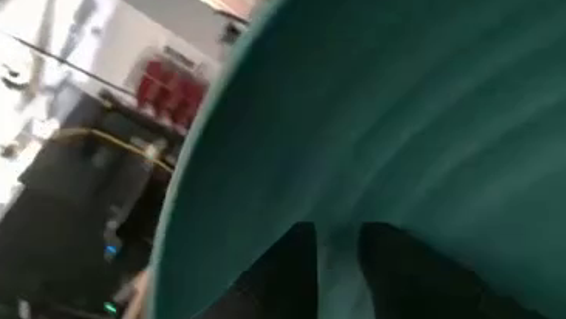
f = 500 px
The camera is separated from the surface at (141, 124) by 112.4 in.
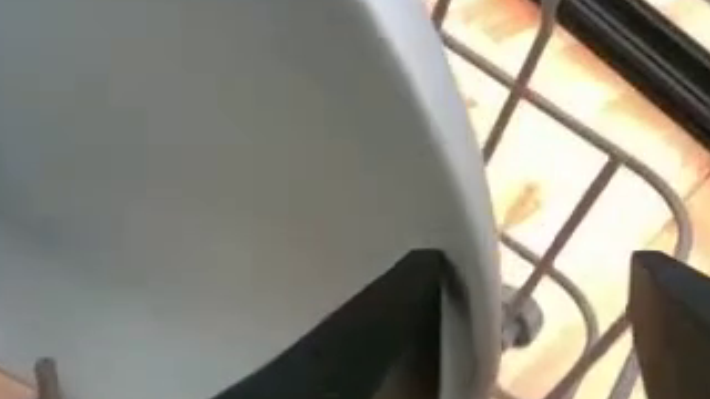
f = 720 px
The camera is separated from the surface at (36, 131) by 6.1 in.
